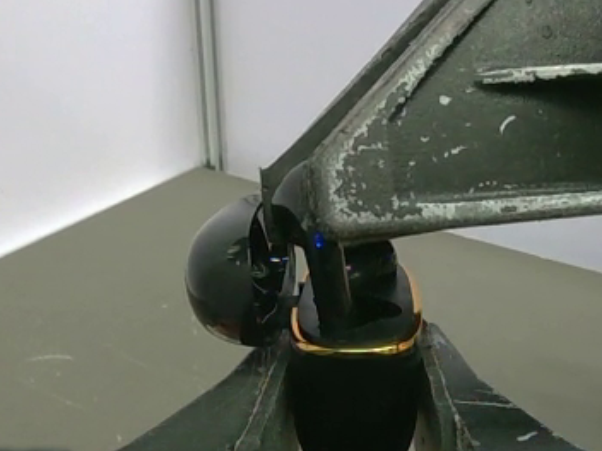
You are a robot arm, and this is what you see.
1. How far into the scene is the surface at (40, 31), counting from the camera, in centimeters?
Close to 80.6 centimeters.
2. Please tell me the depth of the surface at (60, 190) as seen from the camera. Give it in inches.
It's about 34.6 inches away.
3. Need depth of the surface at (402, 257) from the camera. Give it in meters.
0.784 meters from the camera.
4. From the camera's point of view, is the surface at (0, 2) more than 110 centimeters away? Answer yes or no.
No
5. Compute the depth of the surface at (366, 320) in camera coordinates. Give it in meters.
Maybe 0.116 meters.
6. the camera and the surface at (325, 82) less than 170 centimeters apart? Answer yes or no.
Yes
